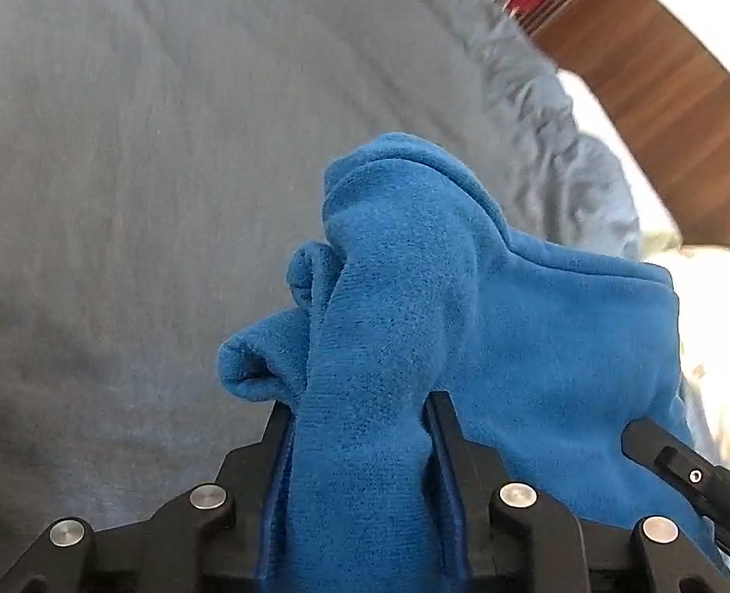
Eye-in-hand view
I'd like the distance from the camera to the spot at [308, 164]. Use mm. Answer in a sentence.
Measured from the camera, the spot at [308, 164] is 375 mm away.
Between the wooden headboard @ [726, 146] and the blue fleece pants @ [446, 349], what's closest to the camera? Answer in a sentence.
Of the two, the wooden headboard @ [726, 146] and the blue fleece pants @ [446, 349], the one nearest the camera is the blue fleece pants.
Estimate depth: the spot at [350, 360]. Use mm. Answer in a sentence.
The camera sees the spot at [350, 360] at a depth of 100 mm.
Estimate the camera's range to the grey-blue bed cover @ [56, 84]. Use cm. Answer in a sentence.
The grey-blue bed cover @ [56, 84] lies at roughly 26.0 cm from the camera.
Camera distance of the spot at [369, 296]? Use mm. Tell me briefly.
The spot at [369, 296] is at a depth of 106 mm.
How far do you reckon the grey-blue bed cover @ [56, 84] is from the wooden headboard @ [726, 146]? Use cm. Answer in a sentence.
A straight line from the grey-blue bed cover @ [56, 84] to the wooden headboard @ [726, 146] would be 125.9 cm long.
